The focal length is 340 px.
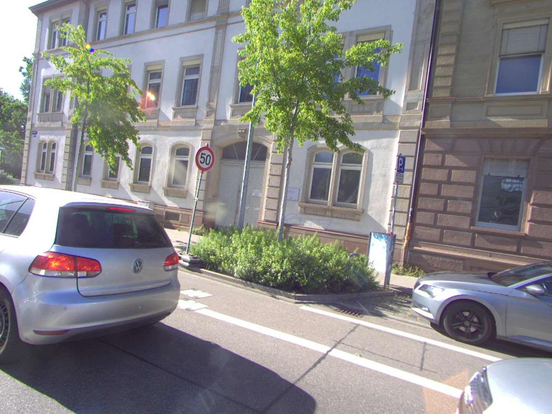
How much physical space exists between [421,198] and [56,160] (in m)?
20.1

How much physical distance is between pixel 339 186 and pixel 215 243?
5.70 meters

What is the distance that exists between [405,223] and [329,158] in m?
3.41

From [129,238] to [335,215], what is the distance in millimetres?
9642

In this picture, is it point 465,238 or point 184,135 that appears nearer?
point 465,238

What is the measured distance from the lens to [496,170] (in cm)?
1013

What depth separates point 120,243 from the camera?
3.06 m

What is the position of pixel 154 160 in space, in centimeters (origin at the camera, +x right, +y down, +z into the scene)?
(-590, -218, 1627)

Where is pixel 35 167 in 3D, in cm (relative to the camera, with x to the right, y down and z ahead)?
(-1541, -242, 2097)

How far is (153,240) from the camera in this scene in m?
3.45

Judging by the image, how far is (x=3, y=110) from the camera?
3584cm

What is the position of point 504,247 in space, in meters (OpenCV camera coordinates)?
(6.26, 1.07, 9.71)

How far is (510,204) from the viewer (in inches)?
391

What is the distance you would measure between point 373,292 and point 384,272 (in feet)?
2.32

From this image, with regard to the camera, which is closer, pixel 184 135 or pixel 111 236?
pixel 111 236

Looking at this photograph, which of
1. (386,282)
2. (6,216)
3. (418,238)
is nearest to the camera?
(6,216)

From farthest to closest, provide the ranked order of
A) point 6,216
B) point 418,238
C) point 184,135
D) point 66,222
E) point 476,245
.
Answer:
point 184,135, point 418,238, point 476,245, point 6,216, point 66,222

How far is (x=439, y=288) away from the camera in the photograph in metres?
5.99

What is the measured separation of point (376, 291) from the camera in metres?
8.23

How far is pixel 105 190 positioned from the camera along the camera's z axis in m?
17.9

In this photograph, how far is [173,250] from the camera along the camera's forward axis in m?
3.70

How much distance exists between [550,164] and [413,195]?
131 inches

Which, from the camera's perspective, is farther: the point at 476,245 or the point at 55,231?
the point at 476,245
